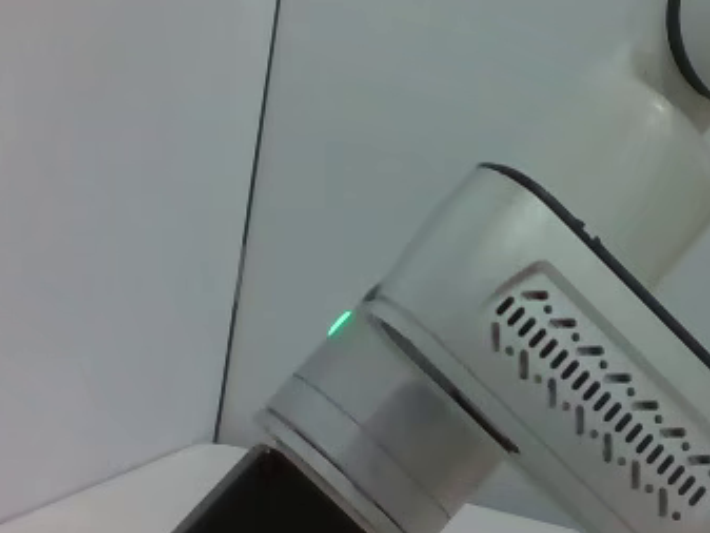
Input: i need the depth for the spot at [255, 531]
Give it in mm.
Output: Somewhere near 357 millimetres.
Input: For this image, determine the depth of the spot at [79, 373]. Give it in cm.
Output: 78.3 centimetres, roughly.
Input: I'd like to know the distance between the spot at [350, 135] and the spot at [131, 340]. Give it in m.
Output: That's roughly 0.223 metres.
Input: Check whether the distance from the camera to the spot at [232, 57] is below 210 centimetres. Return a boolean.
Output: true
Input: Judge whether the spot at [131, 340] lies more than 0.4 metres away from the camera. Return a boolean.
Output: true
